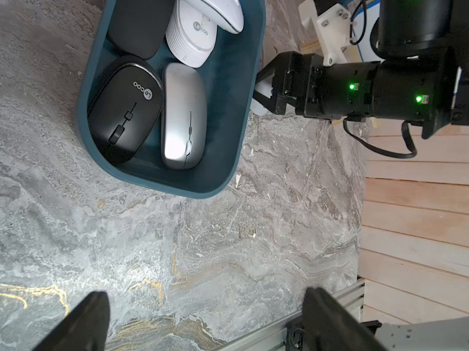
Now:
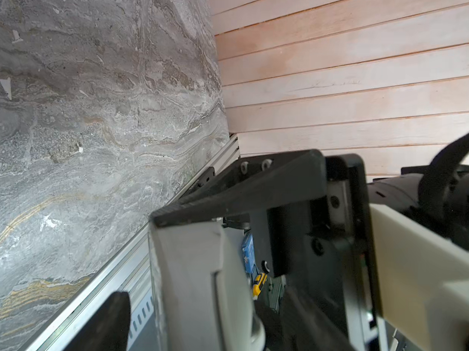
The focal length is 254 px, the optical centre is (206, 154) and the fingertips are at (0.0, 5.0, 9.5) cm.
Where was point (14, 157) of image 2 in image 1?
[224, 224]
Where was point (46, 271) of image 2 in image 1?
[206, 316]
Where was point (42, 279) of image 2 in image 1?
[202, 321]
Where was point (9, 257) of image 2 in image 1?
[197, 291]
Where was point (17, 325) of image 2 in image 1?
[180, 347]
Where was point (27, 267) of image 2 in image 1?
[200, 305]
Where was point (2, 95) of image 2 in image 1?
[234, 184]
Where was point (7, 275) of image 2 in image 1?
[191, 303]
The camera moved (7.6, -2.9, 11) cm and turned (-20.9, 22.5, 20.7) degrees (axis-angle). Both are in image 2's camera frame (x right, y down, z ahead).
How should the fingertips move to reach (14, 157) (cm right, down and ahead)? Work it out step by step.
Same point in image 1: (224, 224)
Lens distortion: small
Without the rotation = (224, 224) rotated by (20.9, -22.5, -20.7) degrees = (131, 139)
Shift in x = 131 - 14 = 117 px
Pixels from centre = 131 - 206 = -75 px
Depth = (focal length * move right - pixels from centre * move ahead) / shift = (254 * 7.6 - (-75) * 11) / 117 = (1930.4 - (-825)) / 117 = 2755.4 / 117 = 23.6 cm
Right of the camera = (x - centre x) * depth / focal length = (14 - 206) * 23.6 / 254 = -17.8 cm
Down from the camera = (y - centre y) * depth / focal length = (157 - 154) * 23.6 / 254 = 0.3 cm
Offset = (right, down, depth) - fingertips = (-17.8, 0.3, 23.6) - (0.0, 5.0, 9.5) = (-17.8, -4.7, 14.1) cm
Would closing now pinch that exact spot? no
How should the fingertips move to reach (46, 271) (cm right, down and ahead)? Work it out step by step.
Same point in image 1: (206, 316)
Lens distortion: small
Without the rotation = (206, 316) rotated by (20.9, -22.5, -20.7) degrees = (147, 219)
Shift in x = 147 - 46 = 101 px
Pixels from centre = 147 - 206 = -59 px
Depth = (focal length * move right - pixels from centre * move ahead) / shift = (254 * 7.6 - (-59) * 11) / 101 = (1930.4 - (-649)) / 101 = 2579.4 / 101 = 25.5 cm
Right of the camera ~ -16.1 cm
Down from the camera ~ 11.0 cm
Offset = (right, down, depth) - fingertips = (-16.1, 11.0, 25.5) - (0.0, 5.0, 9.5) = (-16.1, 6.0, 16.0) cm
Would closing now pinch that exact spot? no
